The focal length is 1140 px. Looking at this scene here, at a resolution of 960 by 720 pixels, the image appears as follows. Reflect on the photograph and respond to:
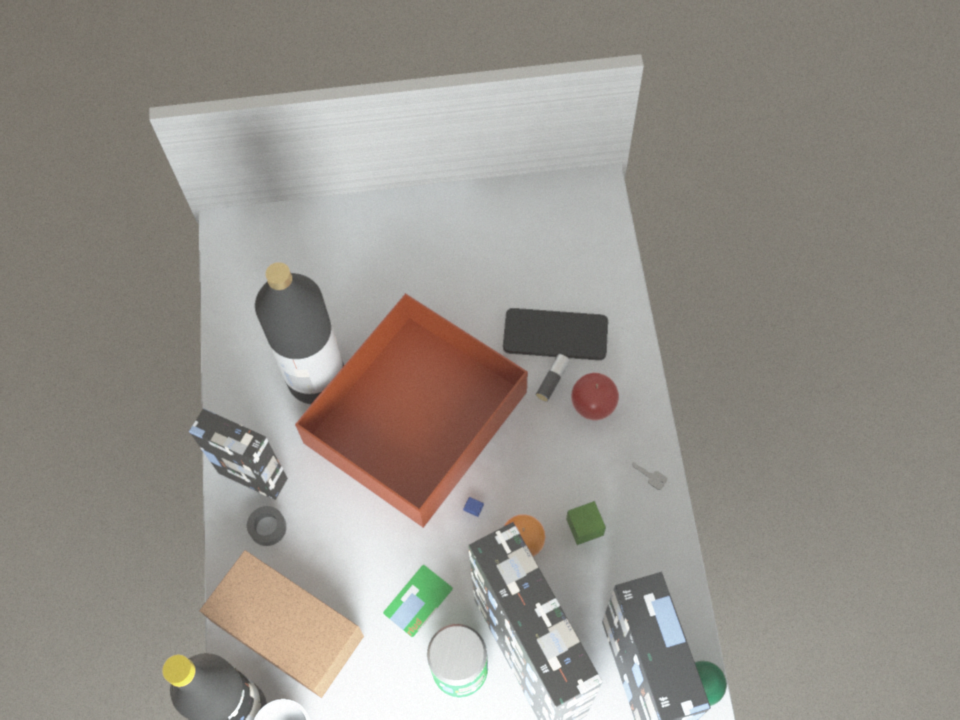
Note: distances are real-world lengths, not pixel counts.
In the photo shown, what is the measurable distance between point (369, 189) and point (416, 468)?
0.47 meters

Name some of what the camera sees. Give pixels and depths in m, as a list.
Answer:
- box (531,627): 1.237 m
- bottle (211,689): 1.266 m

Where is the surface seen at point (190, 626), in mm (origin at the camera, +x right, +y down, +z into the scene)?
(-574, 529, 2258)

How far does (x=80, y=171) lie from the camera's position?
272.3 centimetres

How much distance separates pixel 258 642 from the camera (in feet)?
4.74

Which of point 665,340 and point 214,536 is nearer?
point 214,536

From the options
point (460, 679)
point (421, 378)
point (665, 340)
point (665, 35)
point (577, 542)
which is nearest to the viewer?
point (460, 679)

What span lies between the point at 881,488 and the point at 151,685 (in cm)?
151.8

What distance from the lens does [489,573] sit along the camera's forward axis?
4.145 feet

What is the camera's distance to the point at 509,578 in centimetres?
126.0

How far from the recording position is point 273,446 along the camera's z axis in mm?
1626

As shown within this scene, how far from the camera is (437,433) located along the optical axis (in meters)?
1.63

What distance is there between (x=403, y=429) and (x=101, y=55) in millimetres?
1734

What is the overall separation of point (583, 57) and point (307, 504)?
5.407ft

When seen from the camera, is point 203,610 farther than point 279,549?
No

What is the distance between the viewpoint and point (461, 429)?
162.8cm

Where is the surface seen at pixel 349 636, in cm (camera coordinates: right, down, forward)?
(-16.6, 35.1, 144.4)

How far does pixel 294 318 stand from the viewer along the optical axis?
4.691ft
